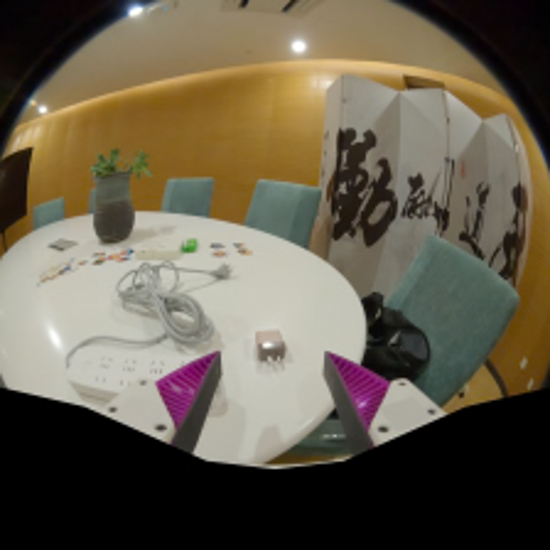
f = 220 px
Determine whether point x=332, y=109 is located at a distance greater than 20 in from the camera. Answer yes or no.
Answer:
Yes
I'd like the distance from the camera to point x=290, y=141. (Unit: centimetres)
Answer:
218.1
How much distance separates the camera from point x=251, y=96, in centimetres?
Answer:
203.4
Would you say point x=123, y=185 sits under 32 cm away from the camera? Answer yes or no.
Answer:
No
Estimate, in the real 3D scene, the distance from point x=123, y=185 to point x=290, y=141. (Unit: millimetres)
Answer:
2123
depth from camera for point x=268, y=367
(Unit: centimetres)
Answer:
29.4
